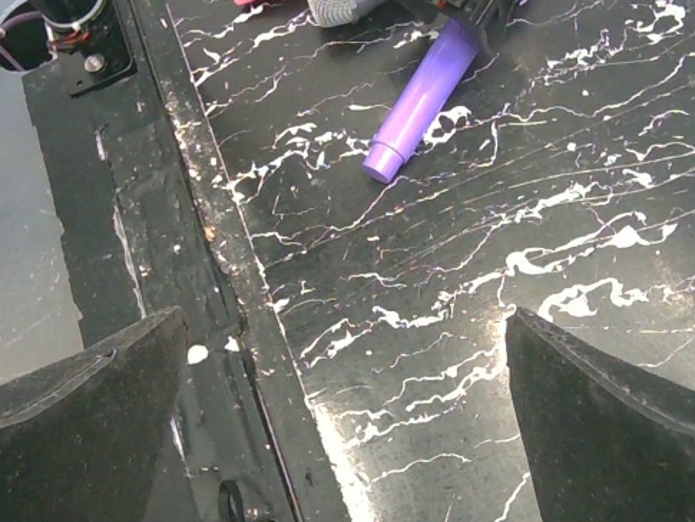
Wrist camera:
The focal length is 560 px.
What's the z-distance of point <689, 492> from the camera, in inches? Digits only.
2.7

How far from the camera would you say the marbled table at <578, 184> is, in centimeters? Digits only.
41.5

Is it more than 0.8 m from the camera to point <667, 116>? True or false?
false

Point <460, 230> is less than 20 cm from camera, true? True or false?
false

